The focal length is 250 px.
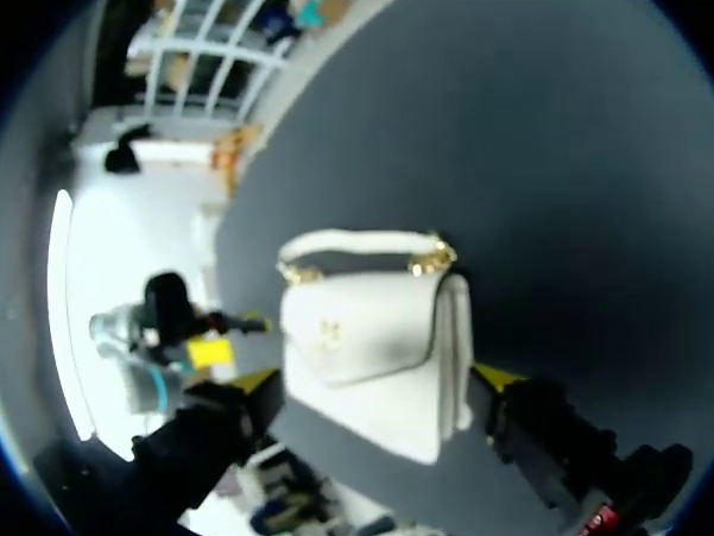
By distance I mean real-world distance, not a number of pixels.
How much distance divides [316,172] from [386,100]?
0.132 meters

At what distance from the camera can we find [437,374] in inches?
5.28

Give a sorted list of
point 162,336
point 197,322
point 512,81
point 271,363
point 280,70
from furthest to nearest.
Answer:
point 280,70
point 271,363
point 197,322
point 162,336
point 512,81

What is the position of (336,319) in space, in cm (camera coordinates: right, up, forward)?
(-1.6, -4.1, 20.0)

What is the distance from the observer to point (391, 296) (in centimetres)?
16.0

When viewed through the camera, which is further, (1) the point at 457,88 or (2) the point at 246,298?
(2) the point at 246,298

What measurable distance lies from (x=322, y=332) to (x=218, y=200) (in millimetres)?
3064

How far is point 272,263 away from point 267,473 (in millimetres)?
2959

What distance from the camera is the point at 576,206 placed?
10.9 cm

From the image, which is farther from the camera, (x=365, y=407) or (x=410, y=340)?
(x=365, y=407)

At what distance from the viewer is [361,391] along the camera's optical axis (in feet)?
0.593

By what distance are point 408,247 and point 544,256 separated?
109 mm

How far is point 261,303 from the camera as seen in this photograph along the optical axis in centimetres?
47.7

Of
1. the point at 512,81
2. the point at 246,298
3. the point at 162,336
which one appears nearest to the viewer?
the point at 512,81

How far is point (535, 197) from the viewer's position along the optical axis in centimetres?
13.0

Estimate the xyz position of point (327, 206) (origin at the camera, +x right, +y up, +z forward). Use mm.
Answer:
(-36, 73, 293)

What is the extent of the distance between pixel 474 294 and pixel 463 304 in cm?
1.4

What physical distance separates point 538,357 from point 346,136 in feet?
0.928

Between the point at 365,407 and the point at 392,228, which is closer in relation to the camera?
the point at 365,407

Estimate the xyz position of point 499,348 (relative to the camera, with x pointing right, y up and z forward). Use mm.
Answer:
(101, -57, 153)

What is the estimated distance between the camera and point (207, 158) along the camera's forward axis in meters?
2.574

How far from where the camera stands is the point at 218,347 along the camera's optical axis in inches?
7.89

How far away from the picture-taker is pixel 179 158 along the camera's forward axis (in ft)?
7.720
